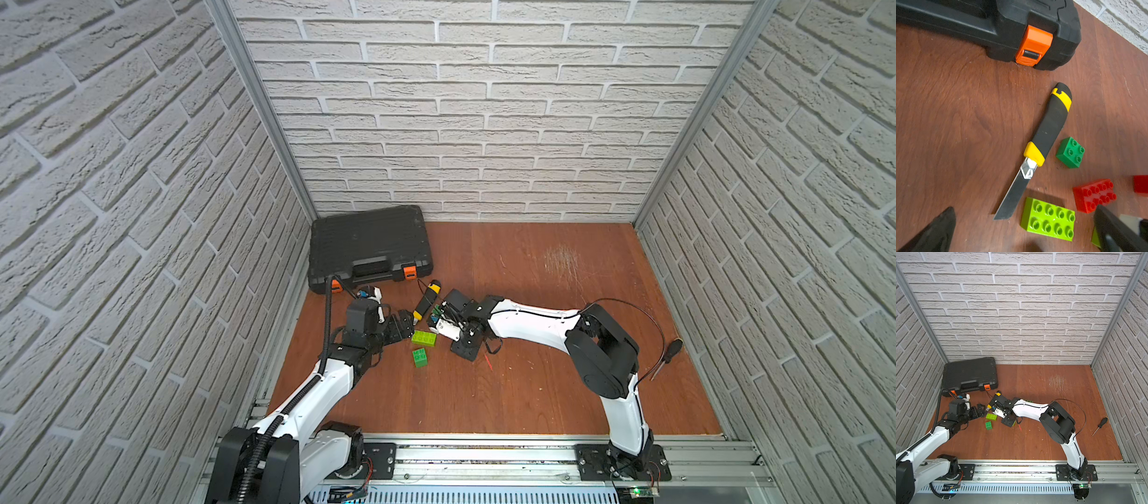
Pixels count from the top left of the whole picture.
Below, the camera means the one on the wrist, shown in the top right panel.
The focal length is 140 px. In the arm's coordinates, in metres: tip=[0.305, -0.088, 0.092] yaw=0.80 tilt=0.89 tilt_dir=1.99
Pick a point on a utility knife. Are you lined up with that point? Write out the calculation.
Utility knife: pixel (1047, 128)
Where the gripper would land if lowered vertically: (997, 198)
Gap right in the image ≈ 0.063 m
Gap up in the image ≈ 0.084 m
Image right, in the arm's axes = (cos(yaw), sin(yaw)) = (cos(0.80), sin(0.80)) = (0.697, 0.717)
Image up, in the arm's axes = (-sin(yaw), cos(yaw)) = (-0.717, 0.697)
Move = gap right * image right + gap up * image up = 0.063 * (0.697, 0.717) + 0.084 * (-0.717, 0.697) = (-0.016, 0.104) m
Goal = tip + move = (0.305, -0.088) + (-0.016, 0.104) = (0.289, 0.016) m
Distance to move = sqrt((-0.016)^2 + 0.104^2) = 0.105 m
Lined up (within 0.02 m)? 0.105 >= 0.02, so no
